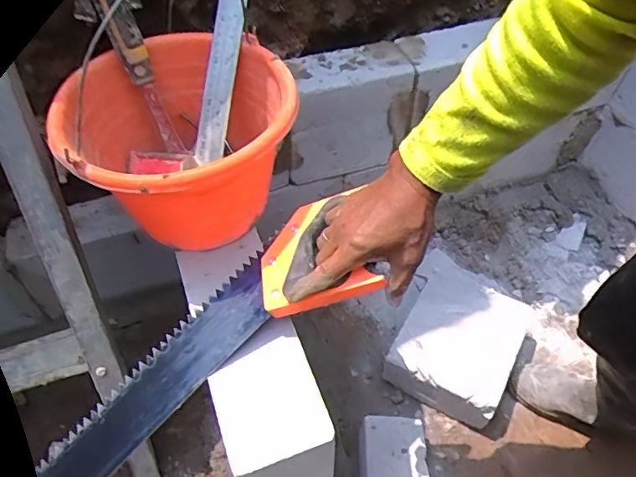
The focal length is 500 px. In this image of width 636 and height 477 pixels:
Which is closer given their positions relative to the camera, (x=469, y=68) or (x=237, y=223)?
(x=469, y=68)

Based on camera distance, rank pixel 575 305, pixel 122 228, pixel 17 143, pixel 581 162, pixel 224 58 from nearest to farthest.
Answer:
pixel 17 143, pixel 224 58, pixel 122 228, pixel 575 305, pixel 581 162

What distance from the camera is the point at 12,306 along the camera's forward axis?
0.932 m

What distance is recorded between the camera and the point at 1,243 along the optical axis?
34.17 inches

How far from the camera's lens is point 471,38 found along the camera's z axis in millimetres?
908

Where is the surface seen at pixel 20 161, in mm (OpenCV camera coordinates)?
(-317, -82, 531)

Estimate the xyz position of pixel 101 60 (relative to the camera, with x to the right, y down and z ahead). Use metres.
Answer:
(-0.241, -0.198, 0.556)

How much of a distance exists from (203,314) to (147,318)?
562 millimetres

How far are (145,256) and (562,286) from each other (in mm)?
881

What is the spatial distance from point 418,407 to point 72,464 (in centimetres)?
62.9

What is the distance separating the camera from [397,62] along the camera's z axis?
85.8cm

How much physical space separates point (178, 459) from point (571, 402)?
711 millimetres

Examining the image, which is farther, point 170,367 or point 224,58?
point 224,58

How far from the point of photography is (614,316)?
546 millimetres

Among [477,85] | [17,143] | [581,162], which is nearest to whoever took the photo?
[477,85]

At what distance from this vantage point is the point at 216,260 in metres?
0.589

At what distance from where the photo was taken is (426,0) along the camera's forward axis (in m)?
0.968

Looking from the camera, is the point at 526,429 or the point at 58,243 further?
the point at 526,429

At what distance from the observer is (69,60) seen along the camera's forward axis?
0.792 meters

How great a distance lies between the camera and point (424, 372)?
2.874ft

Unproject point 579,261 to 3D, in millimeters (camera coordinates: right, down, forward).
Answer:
(597, 53, 1139)

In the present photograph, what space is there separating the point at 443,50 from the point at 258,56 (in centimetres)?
44.0

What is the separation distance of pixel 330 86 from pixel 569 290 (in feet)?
2.282
